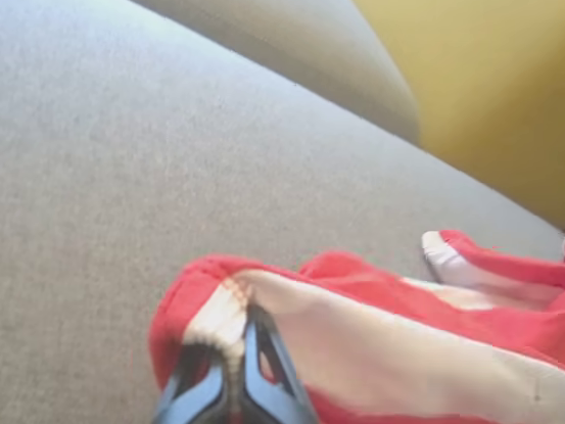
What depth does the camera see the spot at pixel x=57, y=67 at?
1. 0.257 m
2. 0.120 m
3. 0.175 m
1. 0.257 m
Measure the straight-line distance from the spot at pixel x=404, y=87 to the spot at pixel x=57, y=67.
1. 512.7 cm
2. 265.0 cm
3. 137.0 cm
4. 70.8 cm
4. 70.8 cm
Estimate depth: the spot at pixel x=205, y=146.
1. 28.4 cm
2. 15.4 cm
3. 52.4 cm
1. 28.4 cm
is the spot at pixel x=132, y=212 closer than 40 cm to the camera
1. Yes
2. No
1. Yes
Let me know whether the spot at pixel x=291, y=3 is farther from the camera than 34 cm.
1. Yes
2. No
1. Yes
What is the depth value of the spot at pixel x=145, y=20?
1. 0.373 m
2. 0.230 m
1. 0.373 m
